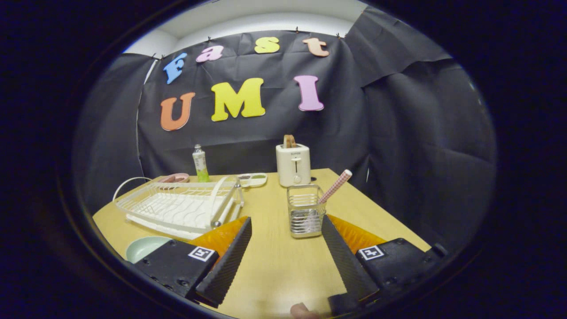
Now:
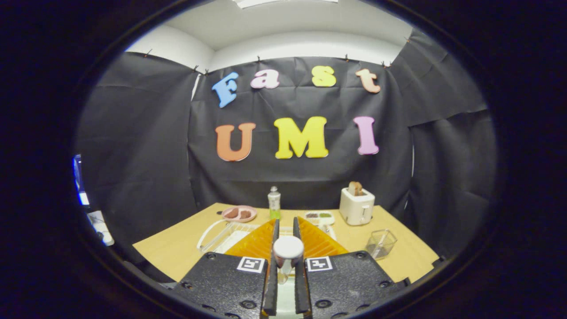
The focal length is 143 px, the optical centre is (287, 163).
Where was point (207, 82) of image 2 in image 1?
[161, 65]
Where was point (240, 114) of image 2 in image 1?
[184, 86]
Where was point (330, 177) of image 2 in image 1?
[268, 135]
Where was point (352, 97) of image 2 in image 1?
[296, 60]
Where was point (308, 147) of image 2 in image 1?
[244, 107]
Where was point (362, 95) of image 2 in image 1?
[307, 58]
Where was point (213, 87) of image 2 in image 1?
[164, 68]
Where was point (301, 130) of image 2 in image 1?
[237, 92]
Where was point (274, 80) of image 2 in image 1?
[218, 53]
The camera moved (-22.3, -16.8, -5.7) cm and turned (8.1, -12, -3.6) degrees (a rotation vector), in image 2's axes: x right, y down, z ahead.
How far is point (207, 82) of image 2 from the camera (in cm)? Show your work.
Same point in image 1: (161, 65)
Lens distortion: too large to triangulate
Estimated depth ≈ 92.9 cm
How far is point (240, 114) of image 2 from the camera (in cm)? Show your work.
Same point in image 1: (184, 86)
Lens distortion: too large to triangulate
Estimated depth ≈ 96.5 cm
